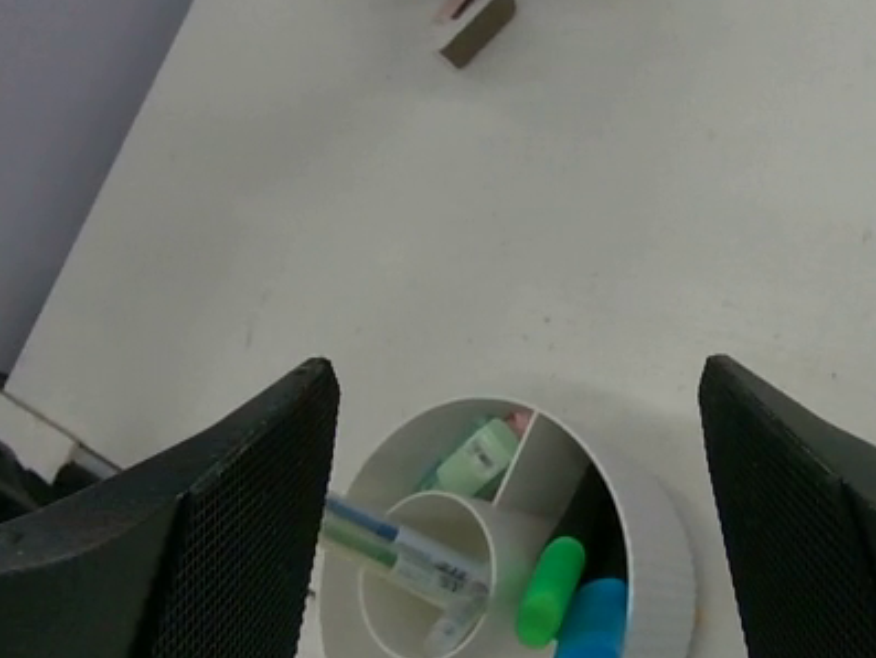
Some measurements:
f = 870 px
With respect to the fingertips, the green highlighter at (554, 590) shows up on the right side of the frame.
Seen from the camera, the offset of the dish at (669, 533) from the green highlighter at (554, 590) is 0.049 meters to the right, 0.001 meters up and 0.058 meters forward.
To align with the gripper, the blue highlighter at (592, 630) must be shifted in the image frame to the left.
